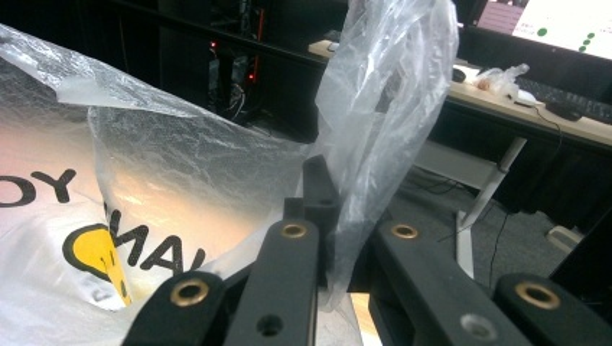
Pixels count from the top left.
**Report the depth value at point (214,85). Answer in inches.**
66.0

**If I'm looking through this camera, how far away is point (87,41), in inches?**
47.9

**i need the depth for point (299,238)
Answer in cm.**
7.1

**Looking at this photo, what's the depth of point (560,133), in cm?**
81.5

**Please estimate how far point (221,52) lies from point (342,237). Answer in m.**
1.771

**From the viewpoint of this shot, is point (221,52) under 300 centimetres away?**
Yes

